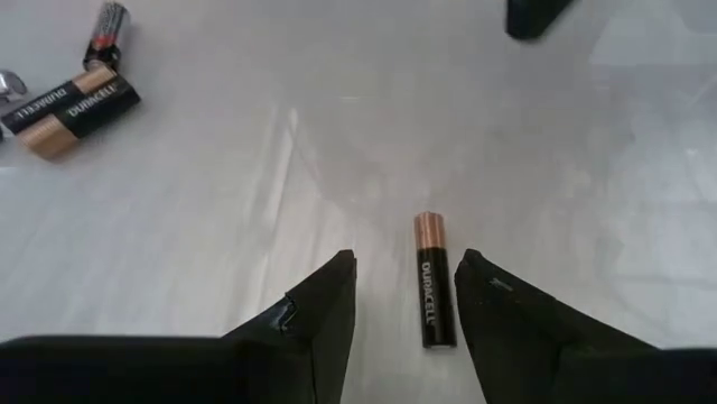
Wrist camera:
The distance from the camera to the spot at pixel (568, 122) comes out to 154 millimetres.
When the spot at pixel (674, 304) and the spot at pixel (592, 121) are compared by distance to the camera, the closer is the spot at pixel (674, 304).
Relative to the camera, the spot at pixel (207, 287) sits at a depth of 126 millimetres.
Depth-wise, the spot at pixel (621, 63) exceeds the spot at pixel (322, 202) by 29 millimetres.
